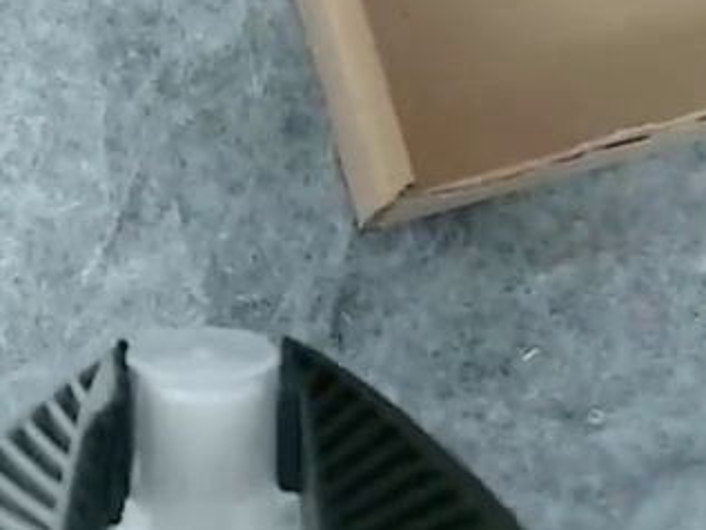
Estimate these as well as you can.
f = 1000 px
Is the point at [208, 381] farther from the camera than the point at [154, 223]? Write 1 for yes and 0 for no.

0

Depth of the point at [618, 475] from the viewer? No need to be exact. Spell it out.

one hundred ninety-five millimetres

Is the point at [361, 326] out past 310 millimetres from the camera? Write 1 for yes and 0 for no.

0

